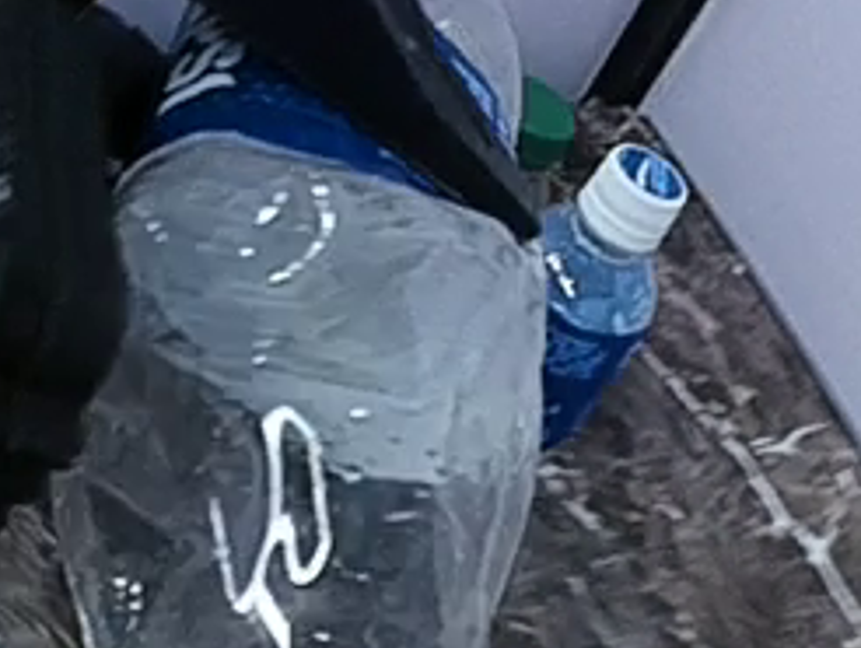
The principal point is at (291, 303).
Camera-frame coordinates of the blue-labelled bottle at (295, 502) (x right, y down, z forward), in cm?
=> (0.1, 1.8, 10.8)
